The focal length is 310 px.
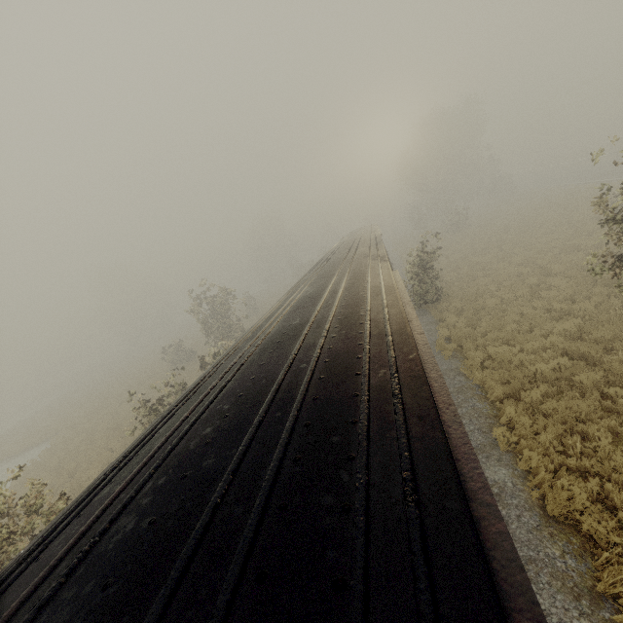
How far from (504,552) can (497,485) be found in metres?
6.89

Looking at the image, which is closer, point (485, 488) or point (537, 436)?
point (485, 488)

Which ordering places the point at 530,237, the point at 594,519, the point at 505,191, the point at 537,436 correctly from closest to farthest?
the point at 594,519
the point at 537,436
the point at 530,237
the point at 505,191

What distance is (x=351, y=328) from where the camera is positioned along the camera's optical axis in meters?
3.92

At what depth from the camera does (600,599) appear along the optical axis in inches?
182

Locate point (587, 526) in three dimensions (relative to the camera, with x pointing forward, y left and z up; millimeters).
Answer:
(5332, -4724, -3674)

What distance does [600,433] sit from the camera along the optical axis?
7.05 metres

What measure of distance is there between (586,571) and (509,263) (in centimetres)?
1822

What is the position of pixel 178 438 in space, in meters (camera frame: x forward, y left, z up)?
(2.74, 1.17, -1.12)

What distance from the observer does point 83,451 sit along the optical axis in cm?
2047

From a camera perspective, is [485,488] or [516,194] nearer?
[485,488]

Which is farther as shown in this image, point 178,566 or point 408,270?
point 408,270

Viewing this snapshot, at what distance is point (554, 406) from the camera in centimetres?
784

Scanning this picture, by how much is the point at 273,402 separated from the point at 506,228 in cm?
3201

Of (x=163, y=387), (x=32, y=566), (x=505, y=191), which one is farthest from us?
(x=505, y=191)

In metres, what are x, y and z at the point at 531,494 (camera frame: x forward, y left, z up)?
(6.32, -4.47, -3.72)

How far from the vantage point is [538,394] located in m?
8.42

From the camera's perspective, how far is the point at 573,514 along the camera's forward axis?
5633mm

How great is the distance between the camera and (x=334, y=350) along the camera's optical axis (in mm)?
3396

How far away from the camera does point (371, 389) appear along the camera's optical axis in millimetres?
2500

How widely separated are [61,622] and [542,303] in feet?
52.5
